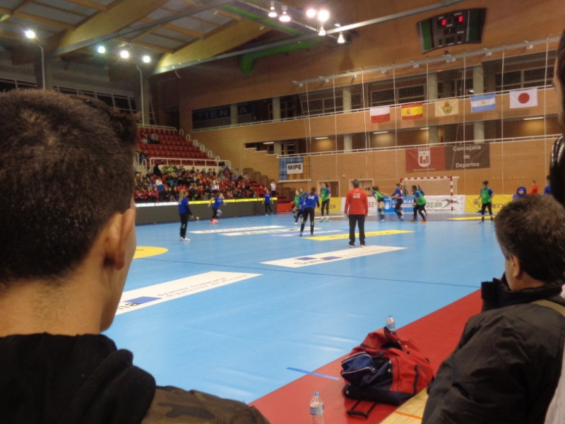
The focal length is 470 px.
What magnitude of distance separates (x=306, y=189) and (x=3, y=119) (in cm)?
3207

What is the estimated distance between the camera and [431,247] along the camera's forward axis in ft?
39.7

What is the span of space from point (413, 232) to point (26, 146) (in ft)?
54.0

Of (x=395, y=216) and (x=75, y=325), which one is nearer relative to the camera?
(x=75, y=325)

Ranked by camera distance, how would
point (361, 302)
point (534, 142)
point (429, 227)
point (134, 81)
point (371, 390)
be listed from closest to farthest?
point (371, 390)
point (361, 302)
point (429, 227)
point (534, 142)
point (134, 81)

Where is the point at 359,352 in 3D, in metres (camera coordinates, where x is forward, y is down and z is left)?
(4.05, 1.22, -0.67)

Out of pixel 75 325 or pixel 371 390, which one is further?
pixel 371 390

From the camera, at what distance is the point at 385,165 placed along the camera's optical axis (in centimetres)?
2921

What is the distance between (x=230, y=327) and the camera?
18.5 ft

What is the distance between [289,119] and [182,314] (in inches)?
1112

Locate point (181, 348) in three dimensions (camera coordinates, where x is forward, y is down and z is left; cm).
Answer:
(494, 144, 106)

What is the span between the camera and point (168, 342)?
16.9 ft

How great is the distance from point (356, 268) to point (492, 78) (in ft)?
71.5

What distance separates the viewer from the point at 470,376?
188 centimetres

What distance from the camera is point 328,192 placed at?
24516mm

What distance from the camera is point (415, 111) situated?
27.3 m

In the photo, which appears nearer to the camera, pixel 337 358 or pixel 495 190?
pixel 337 358

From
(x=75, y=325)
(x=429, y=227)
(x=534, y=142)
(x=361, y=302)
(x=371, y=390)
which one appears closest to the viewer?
(x=75, y=325)

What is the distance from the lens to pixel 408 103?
27853mm

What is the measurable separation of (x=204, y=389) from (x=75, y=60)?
3409 centimetres

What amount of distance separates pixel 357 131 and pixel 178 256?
20782mm

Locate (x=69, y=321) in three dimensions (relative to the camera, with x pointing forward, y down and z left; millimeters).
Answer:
(849, 197, 384)

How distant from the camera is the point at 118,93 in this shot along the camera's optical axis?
120ft
